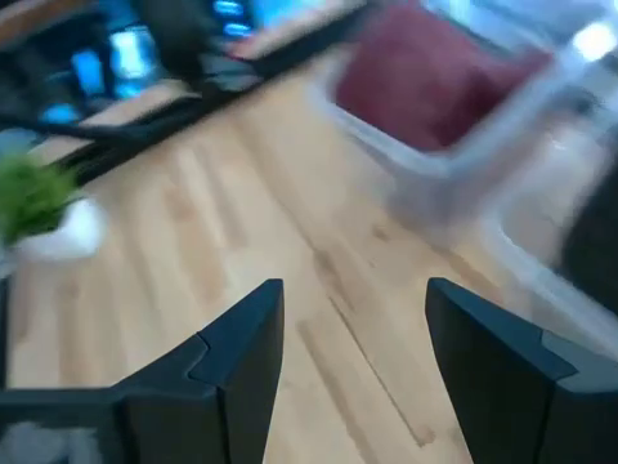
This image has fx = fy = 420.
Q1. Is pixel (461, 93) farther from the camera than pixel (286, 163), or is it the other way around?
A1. pixel (286, 163)

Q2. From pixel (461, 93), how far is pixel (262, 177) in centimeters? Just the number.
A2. 28

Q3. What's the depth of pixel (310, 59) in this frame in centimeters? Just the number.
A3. 70

